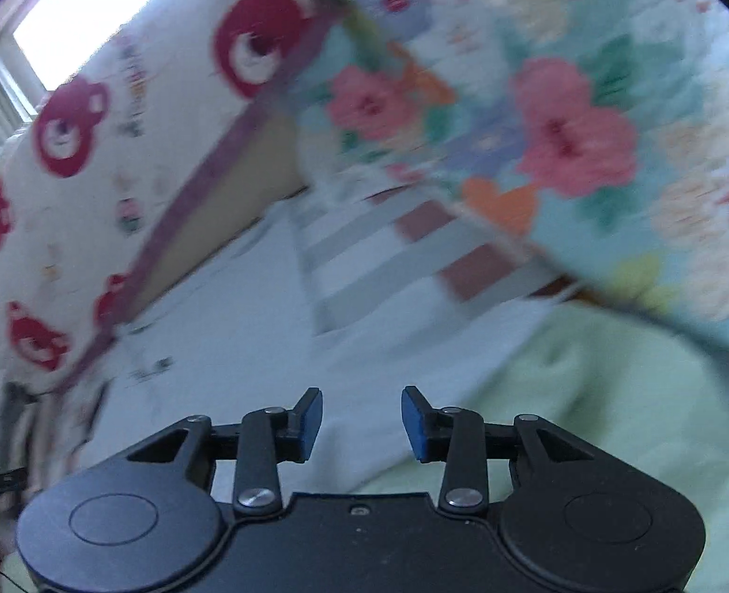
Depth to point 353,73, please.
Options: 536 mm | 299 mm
536 mm
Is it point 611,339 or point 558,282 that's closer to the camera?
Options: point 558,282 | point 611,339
point 611,339
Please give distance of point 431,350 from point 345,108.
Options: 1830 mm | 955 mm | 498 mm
498 mm
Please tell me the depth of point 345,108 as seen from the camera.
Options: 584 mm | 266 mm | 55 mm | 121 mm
584 mm
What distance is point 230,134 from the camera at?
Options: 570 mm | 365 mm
570 mm
